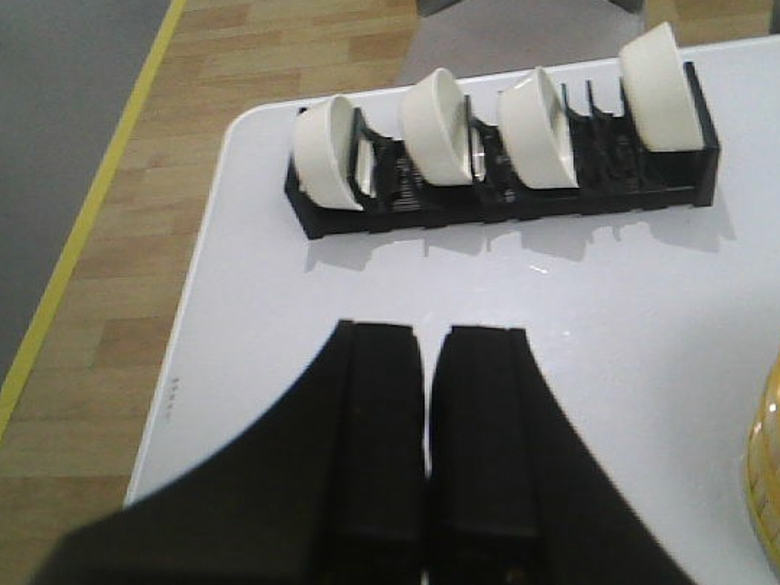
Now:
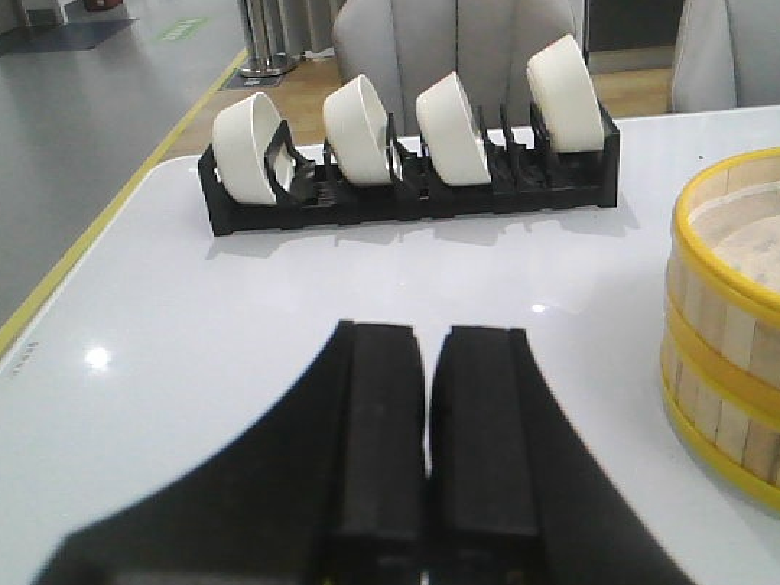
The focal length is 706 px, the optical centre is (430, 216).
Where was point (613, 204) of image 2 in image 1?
[708, 203]
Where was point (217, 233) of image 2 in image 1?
[310, 235]
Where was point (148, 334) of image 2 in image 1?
[269, 374]
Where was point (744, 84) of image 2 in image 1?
out of view
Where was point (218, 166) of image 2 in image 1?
[301, 177]
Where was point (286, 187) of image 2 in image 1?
[367, 188]
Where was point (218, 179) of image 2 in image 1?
[302, 189]
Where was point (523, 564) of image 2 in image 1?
on the gripper
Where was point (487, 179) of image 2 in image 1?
[573, 183]
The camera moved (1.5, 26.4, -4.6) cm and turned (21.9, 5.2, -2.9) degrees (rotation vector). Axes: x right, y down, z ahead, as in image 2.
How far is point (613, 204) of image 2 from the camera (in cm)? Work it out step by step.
Same point in image 1: (708, 203)
Lens distortion: small
Corrected for the turn = (708, 203) rotated by (-21.9, -5.2, 2.9) degrees = (646, 494)
Disparity in y = 494 - 204 = 290 px
Pixels from centre = 494 - 216 = 278 px
Depth = (focal length × move down - pixels from centre × move ahead) / disparity = (706 × 26.4 - 278 × (-4.6)) / 290 = (18638.4 - (-1278.8)) / 290 = 19917.2 / 290 = 68.7 cm
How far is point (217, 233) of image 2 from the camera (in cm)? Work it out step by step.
Same point in image 1: (310, 235)
Lens distortion: small
Corrected for the turn = (310, 235) rotated by (-21.9, -5.2, 2.9) degrees = (220, 517)
Disparity in y = 517 - 233 = 284 px
Pixels from centre = 517 - 216 = 301 px
Depth = (focal length × move down - pixels from centre × move ahead) / disparity = (706 × 26.4 - 301 × (-4.6)) / 284 = (18638.4 - (-1384.6)) / 284 = 20023 / 284 = 70.5 cm
